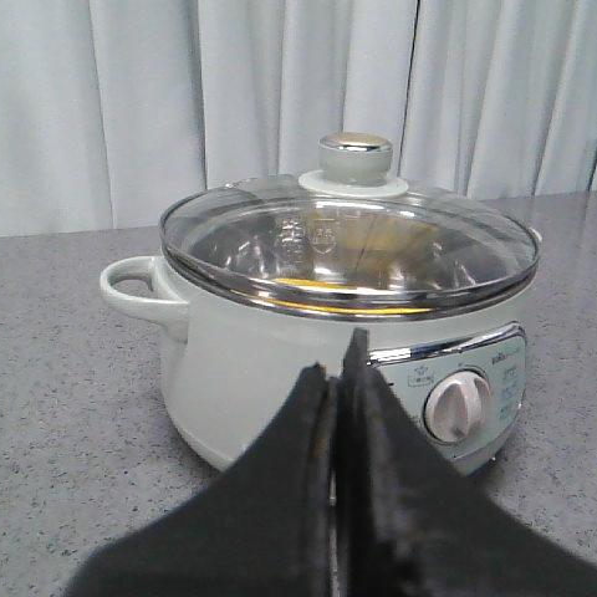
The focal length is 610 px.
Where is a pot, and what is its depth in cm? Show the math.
Pixel: (231, 323)
Edges: (104, 298), (523, 304)
Size in pixels = sqrt((523 - 104)**2 + (304 - 298)**2) = 419 px
True size ~ 22.9 cm
Depth = focal length * true size / size in pixels = 610 * 22.9 / 419 = 33.3 cm
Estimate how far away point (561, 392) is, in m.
0.487
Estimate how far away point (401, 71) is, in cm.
85.2
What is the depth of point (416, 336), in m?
0.304
